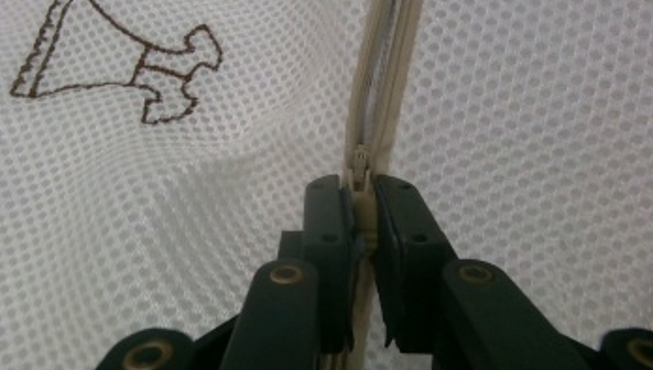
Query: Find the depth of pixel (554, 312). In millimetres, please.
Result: Approximately 98 mm.
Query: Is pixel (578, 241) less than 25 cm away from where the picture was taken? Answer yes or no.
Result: yes
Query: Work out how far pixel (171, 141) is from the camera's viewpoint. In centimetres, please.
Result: Roughly 13.4 cm from the viewpoint.
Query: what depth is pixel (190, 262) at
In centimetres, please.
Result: 11.6 cm.
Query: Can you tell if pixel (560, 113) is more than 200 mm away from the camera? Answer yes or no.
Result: no
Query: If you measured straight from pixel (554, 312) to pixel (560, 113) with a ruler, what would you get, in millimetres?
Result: roughly 63 mm
